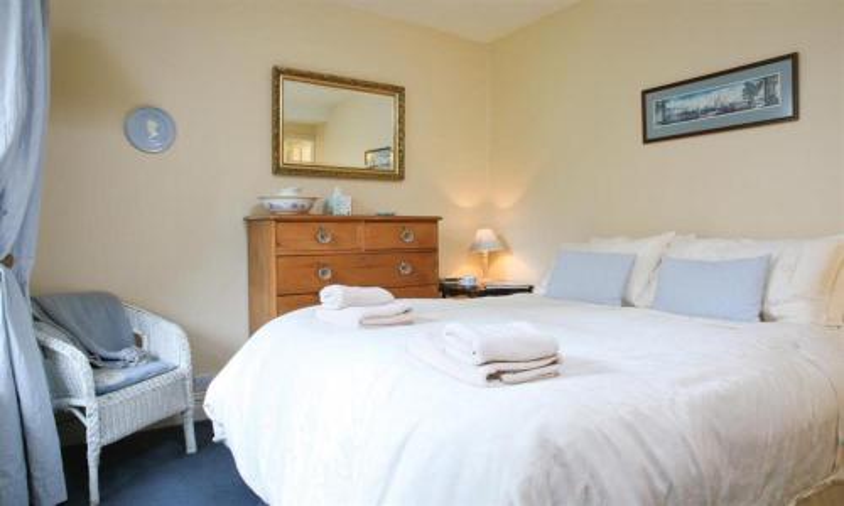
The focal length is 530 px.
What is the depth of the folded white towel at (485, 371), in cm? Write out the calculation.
Opposite edges: (410, 347), (559, 372)
Actual span ≈ 35.9 cm
Span in pixels = √((559 - 410)² + (372 - 347)²) = 151 px
Depth = focal length · actual span / span in pixels = 530 · 35.9 / 151 = 126.0 cm
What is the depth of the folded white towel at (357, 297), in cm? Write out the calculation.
Opposite edges: (318, 297), (395, 297)
Actual span ≈ 30.2 cm
Span in pixels = 395 - 318 = 77 px
Depth = focal length · actual span / span in pixels = 530 · 30.2 / 77 = 207.9 cm
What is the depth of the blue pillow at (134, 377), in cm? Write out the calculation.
Opposite edges: (94, 383), (177, 367)
Actual span ≈ 37.0 cm
Span in pixels = √((177 - 94)² + (383 - 367)²) = 85 px
Depth = focal length · actual span / span in pixels = 530 · 37.0 / 85 = 230.7 cm
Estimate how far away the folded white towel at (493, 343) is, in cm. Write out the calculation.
Opposite edges: (445, 344), (557, 341)
Actual span ≈ 27.2 cm
Span in pixels = √((557 - 445)² + (344 - 341)²) = 112 px
Depth = focal length · actual span / span in pixels = 530 · 27.2 / 112 = 128.7 cm
